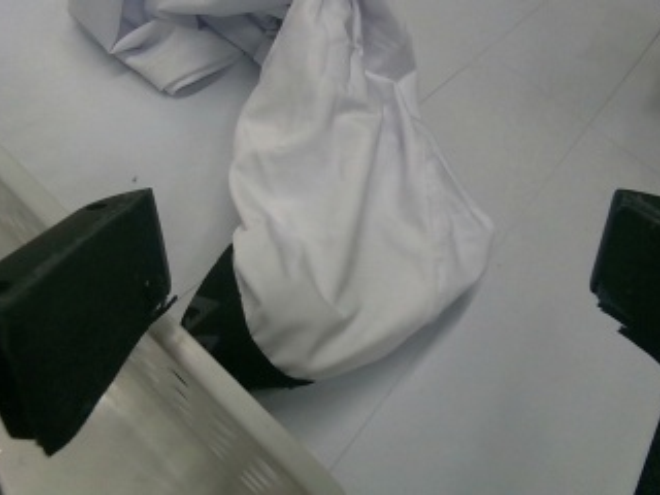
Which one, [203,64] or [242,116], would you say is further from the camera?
[203,64]

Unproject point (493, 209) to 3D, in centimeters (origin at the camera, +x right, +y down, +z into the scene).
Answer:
(9.4, -2.2, 25.2)

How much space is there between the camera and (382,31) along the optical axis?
253 millimetres

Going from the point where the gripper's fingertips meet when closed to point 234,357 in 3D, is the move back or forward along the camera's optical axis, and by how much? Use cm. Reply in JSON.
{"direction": "forward", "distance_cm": 3.9}

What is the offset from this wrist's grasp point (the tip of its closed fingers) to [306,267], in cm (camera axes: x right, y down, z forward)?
(-1.8, 1.2, 5.2)

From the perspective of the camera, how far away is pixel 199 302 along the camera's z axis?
0.532ft

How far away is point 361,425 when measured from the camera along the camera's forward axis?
7.15 inches

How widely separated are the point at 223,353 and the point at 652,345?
0.381 feet

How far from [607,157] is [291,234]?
0.246 m

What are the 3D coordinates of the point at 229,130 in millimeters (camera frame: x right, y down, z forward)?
(-54, -63, 245)

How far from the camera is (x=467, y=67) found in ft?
1.024

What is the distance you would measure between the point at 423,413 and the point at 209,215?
133mm

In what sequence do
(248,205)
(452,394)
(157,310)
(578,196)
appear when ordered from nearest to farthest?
(157,310) < (248,205) < (452,394) < (578,196)

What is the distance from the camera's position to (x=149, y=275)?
0.287ft

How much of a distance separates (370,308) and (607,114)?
271 millimetres

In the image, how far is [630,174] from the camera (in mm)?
293

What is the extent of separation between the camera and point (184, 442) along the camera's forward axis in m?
0.165

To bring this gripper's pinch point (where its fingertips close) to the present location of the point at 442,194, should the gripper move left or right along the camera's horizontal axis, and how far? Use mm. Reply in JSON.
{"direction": "right", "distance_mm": 41}

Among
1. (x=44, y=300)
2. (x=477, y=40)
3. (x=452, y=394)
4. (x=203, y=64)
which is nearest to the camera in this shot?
(x=44, y=300)

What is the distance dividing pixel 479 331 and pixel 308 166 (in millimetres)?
113

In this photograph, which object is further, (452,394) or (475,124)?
(475,124)

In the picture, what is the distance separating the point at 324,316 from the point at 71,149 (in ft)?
0.515

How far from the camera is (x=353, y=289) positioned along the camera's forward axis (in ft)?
0.555

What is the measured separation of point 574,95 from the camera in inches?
12.71

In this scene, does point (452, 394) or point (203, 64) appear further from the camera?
point (203, 64)

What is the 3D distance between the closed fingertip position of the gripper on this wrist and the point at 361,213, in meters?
0.075

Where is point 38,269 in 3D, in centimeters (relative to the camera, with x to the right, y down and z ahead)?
(-4.0, 0.3, 6.2)
